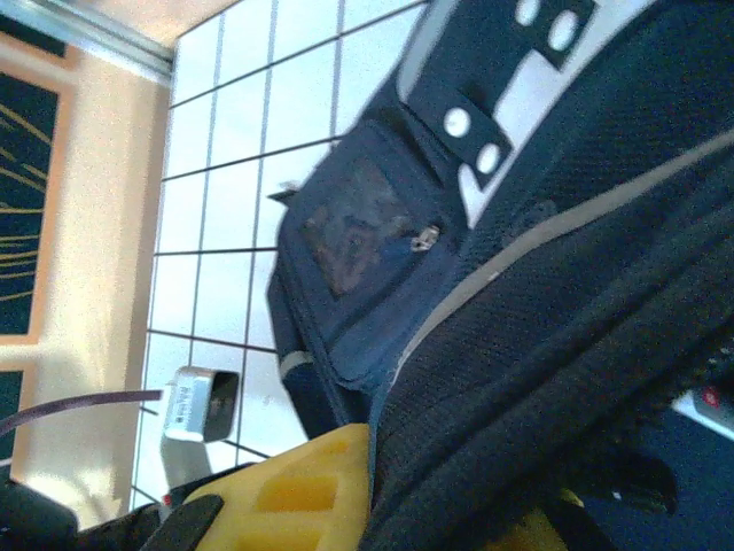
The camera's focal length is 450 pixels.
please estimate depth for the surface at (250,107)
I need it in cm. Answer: About 49.8 centimeters from the camera.
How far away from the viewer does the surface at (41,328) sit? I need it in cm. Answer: Close to 56.0 centimeters.
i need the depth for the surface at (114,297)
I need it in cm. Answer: It's roughly 62.3 centimeters from the lens.
